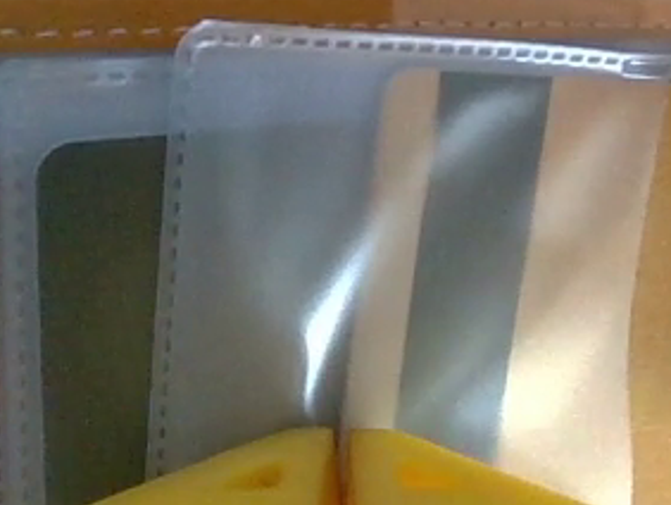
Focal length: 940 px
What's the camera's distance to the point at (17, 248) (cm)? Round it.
Roughly 8 centimeters.

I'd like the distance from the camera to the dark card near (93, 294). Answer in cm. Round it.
Roughly 8 centimeters.

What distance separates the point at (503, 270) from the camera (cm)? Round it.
Roughly 10 centimeters.

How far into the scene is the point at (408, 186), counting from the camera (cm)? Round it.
Roughly 9 centimeters.

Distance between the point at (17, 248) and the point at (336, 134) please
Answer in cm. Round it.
Roughly 3 centimeters.

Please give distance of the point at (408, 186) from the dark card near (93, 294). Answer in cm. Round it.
Roughly 3 centimeters.

